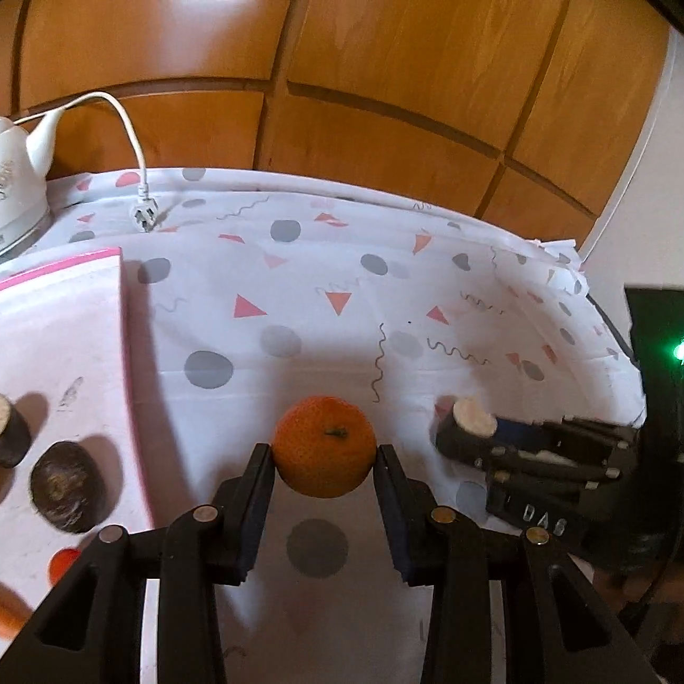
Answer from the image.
Between the pink tray at x=80, y=329 and the orange at x=324, y=446, the one that lies farther from the camera is the pink tray.
